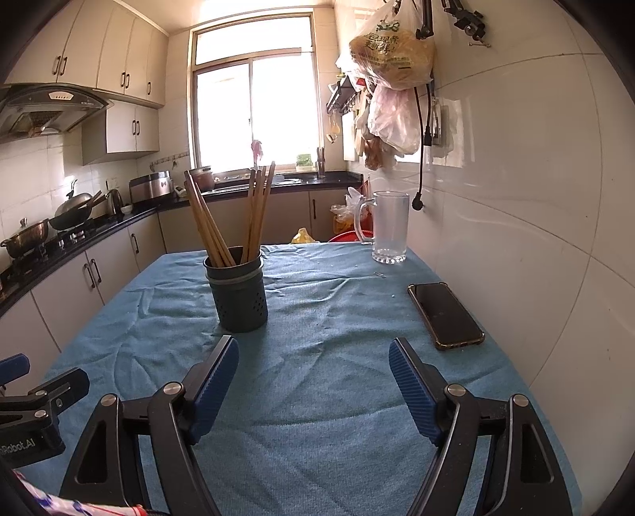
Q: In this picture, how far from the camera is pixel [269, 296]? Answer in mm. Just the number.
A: 417
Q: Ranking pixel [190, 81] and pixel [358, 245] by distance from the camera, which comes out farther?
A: pixel [190, 81]
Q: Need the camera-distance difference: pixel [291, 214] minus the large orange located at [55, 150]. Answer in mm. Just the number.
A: Not in the image.
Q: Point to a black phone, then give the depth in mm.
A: [444, 313], 330 millimetres
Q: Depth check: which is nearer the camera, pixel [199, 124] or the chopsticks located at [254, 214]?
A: chopsticks located at [254, 214]
